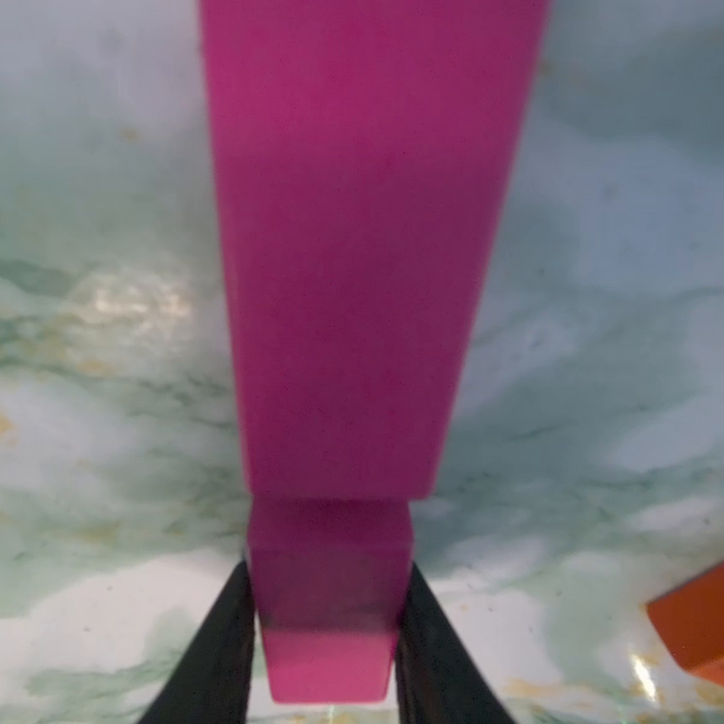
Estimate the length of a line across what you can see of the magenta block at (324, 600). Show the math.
Real size ≈ 2.8 cm
Edges: (253, 598), (403, 603)
Size in pixels = √((403 − 253)² + (603 − 598)²) = 150 px
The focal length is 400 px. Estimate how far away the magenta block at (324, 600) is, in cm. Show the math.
Distance = focal length × real size / size in pixels = 400 × 2.8 / 150 = 7.5 cm
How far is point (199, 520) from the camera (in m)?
0.088
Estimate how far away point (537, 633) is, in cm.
11.4
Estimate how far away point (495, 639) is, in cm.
11.5
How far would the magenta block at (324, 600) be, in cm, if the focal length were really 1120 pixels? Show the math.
Distance = focal length × real size / size in pixels = 1120 × 2.8 / 150 = 20.9 cm
